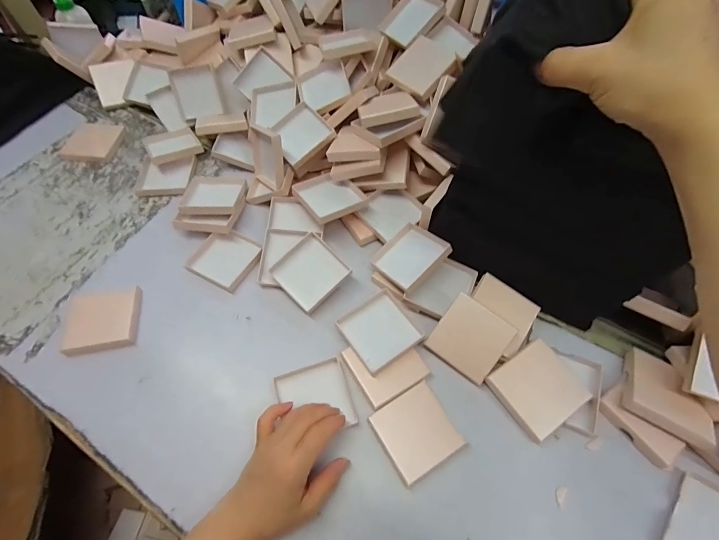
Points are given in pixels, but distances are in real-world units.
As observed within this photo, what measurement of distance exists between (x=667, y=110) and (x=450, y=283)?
11.76 inches

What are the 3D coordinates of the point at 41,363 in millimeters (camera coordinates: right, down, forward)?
(-362, 107, 444)

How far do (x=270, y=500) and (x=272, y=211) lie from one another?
13.76 inches

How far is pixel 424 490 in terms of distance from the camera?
1.206ft

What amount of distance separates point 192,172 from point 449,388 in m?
0.490

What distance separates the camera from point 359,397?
0.406 metres

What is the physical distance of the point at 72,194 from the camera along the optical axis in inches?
23.05

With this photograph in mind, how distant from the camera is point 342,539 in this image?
1.153 feet

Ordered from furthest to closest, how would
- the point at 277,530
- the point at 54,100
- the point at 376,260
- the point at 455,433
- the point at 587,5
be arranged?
the point at 54,100
the point at 376,260
the point at 455,433
the point at 277,530
the point at 587,5

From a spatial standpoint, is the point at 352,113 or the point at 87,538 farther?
the point at 87,538

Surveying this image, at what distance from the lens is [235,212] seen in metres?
0.528

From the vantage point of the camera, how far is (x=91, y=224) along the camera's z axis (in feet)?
1.809

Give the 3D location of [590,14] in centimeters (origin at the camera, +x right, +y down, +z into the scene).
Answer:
(13.8, -15.2, 22.1)

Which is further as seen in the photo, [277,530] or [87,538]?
[87,538]

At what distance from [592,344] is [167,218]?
1.934 feet

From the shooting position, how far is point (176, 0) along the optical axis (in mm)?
636

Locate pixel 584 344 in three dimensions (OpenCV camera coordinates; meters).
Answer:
(0.267, 0.089, 0.441)

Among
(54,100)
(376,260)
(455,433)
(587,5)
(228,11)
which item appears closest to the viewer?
(587,5)

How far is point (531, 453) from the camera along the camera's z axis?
0.381 metres

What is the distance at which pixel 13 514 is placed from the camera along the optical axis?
0.648 metres

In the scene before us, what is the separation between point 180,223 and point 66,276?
156 mm

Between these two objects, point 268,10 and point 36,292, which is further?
point 268,10
